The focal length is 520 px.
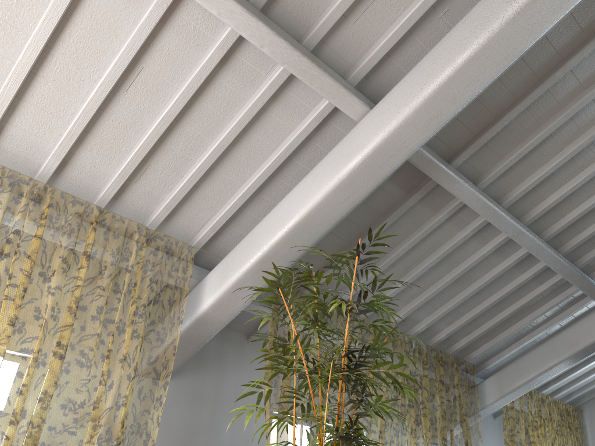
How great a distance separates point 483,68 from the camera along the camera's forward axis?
121 inches

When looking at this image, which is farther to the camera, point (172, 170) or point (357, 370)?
point (172, 170)

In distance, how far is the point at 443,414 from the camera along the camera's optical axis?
45.0 ft

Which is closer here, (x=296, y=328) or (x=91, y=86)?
(x=91, y=86)

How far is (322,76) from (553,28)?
177cm

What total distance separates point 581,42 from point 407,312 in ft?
10.1

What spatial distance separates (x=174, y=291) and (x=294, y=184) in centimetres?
573

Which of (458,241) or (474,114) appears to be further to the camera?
(458,241)

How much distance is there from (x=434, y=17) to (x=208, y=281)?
2.56 meters

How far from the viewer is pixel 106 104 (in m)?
3.33

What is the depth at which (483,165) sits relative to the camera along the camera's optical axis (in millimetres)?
4431

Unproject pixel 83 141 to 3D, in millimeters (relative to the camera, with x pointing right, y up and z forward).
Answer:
(-1444, 547, 3475)

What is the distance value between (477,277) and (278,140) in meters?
2.98

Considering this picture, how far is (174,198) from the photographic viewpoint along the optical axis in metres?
3.88

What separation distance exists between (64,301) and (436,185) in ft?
26.0

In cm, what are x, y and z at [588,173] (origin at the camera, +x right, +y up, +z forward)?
(266, 45, 471)

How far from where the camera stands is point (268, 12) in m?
3.15

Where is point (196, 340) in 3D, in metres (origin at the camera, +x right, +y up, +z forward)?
(-0.84, -0.98, 4.30)

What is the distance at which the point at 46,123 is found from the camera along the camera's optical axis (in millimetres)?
3329

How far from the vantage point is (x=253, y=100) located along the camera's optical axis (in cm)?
347

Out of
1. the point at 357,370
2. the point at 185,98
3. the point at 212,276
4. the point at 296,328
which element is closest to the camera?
the point at 357,370

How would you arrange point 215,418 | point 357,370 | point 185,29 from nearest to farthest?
point 357,370
point 185,29
point 215,418

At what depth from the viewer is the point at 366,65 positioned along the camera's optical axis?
11.4 feet
